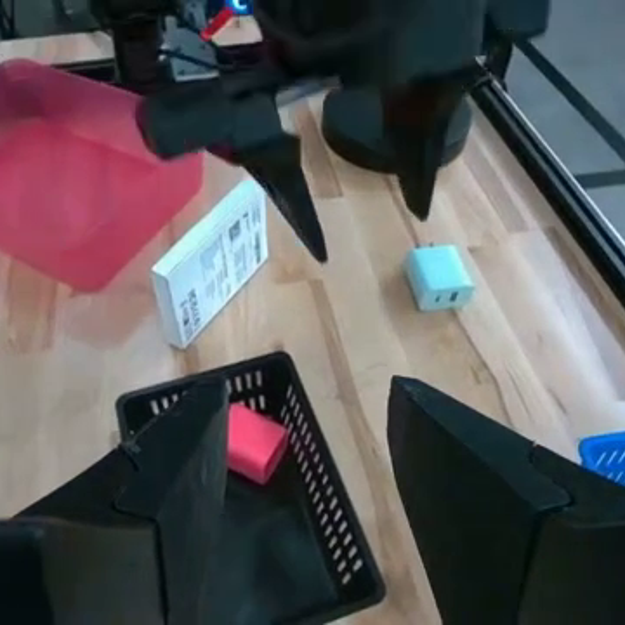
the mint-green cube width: 42 millimetres.
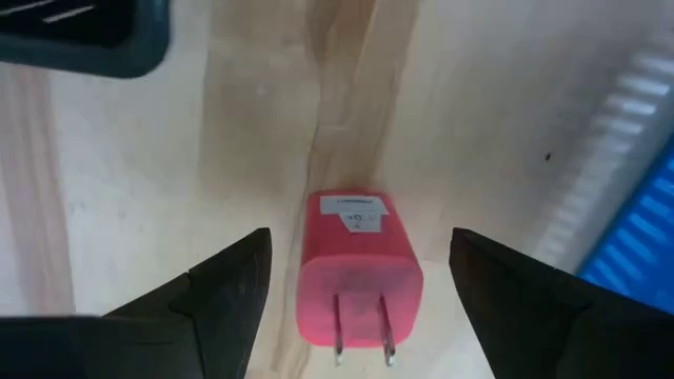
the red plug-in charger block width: 32 millimetres.
